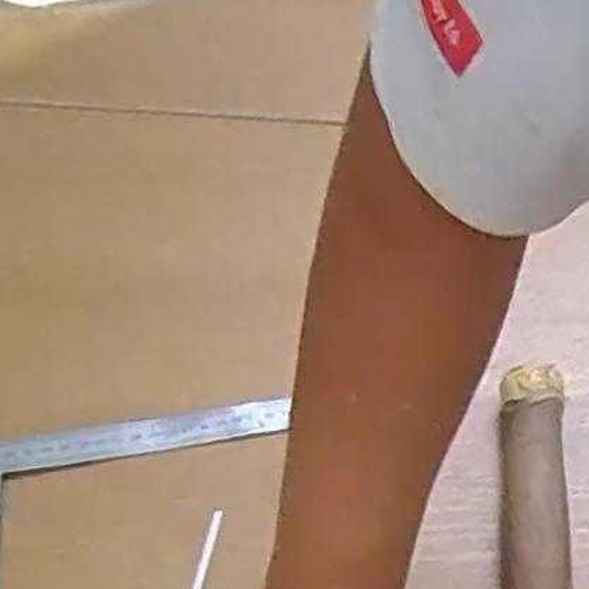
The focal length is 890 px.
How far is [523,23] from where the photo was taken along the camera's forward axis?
252mm

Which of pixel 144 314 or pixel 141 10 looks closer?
pixel 144 314

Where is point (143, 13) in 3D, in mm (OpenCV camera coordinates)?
(-168, -318, 1110)

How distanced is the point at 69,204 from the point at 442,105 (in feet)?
1.966

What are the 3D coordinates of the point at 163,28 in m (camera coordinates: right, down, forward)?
(-0.150, -0.309, 1.135)

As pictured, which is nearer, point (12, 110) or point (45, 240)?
point (45, 240)

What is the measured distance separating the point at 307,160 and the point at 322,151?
1.7 centimetres

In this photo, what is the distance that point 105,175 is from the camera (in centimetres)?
84.7

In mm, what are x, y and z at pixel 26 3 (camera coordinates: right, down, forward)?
(-300, -326, 1124)

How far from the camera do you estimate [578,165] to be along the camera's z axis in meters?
0.286

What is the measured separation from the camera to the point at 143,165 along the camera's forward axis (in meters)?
0.847

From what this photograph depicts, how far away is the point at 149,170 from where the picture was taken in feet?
2.785

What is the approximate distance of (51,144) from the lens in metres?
0.846

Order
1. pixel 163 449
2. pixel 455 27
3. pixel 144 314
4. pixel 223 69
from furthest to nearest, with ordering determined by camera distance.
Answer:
pixel 223 69
pixel 144 314
pixel 163 449
pixel 455 27

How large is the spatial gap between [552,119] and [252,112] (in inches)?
24.29

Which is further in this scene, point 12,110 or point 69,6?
point 69,6

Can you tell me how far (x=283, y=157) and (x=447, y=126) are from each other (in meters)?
0.592

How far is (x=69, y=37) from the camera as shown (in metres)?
1.087

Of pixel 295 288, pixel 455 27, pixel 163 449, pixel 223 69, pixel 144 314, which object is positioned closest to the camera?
pixel 455 27

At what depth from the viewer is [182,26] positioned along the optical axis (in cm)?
116.0

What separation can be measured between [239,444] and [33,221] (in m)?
0.356

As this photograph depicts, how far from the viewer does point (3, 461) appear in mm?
514

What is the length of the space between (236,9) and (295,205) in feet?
1.357
